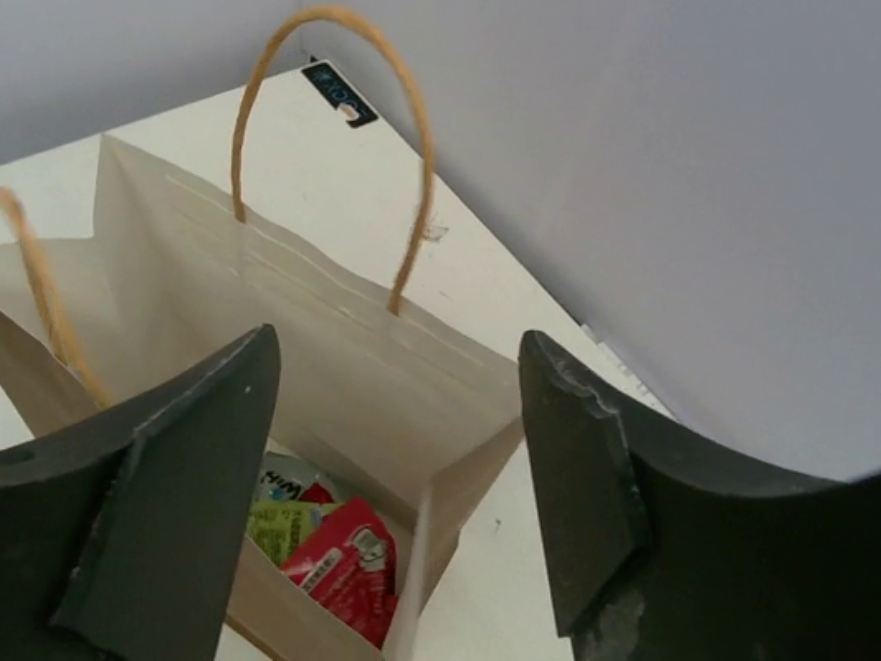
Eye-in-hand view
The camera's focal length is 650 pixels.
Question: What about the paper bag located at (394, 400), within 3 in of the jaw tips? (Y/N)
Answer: N

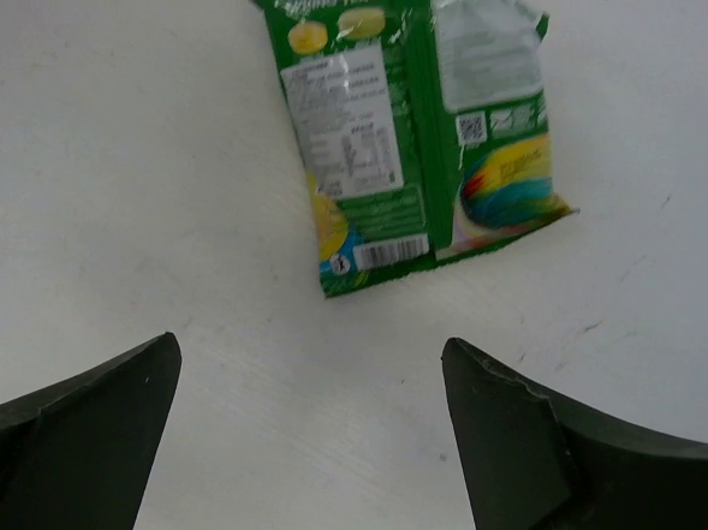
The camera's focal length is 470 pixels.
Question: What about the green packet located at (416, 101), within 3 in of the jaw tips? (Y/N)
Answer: N

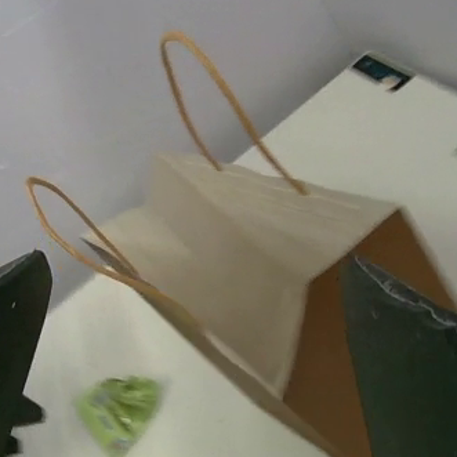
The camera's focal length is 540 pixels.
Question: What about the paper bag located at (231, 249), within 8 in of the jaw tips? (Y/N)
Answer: Y

